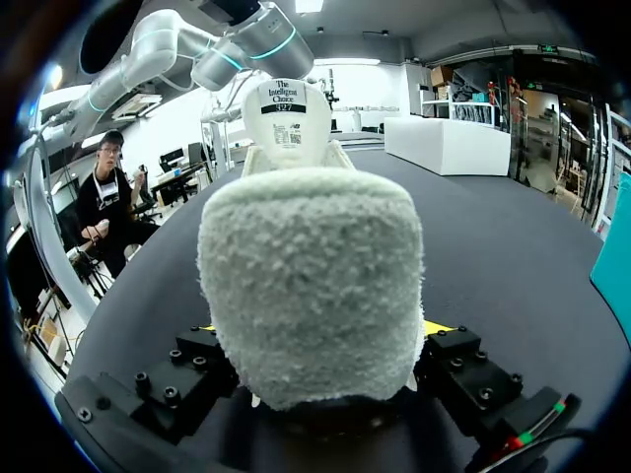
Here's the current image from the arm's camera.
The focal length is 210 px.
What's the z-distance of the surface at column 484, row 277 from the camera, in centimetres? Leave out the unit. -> 15.5
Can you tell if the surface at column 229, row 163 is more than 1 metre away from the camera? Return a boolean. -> True
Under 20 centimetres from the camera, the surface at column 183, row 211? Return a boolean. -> False
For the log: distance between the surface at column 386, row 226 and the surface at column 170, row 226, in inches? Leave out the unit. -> 18.4
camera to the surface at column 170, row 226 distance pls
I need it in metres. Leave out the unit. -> 0.349
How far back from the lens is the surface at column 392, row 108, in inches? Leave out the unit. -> 133.8
